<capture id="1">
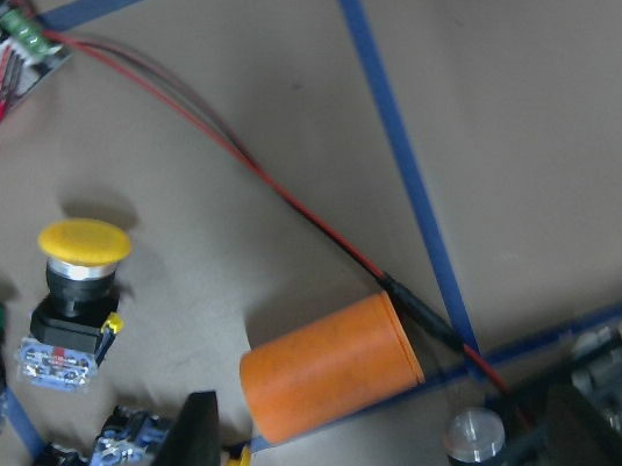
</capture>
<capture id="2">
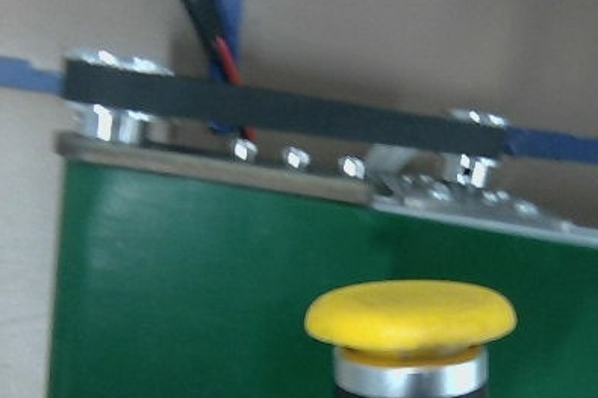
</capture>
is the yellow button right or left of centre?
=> right
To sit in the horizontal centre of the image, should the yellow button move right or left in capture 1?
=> right
